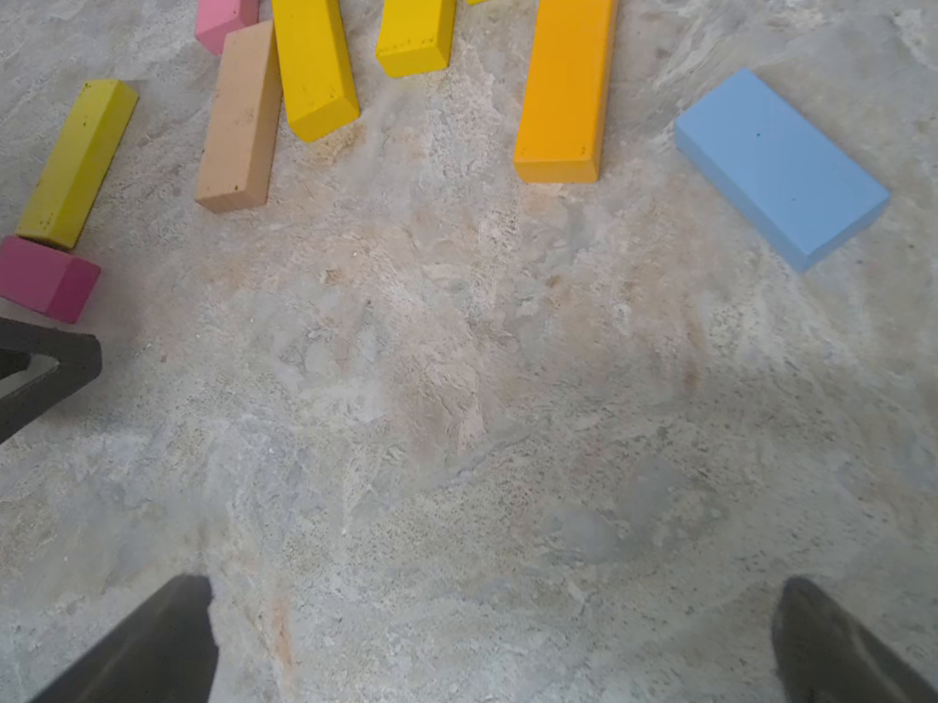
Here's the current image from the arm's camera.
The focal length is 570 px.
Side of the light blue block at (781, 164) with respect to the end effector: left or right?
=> Pretty sure it's right.
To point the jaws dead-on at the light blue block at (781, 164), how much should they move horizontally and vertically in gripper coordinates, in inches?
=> It's 3.5 inches right and 1.4 inches up.
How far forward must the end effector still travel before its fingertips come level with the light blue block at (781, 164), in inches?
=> 4.4 inches or so.
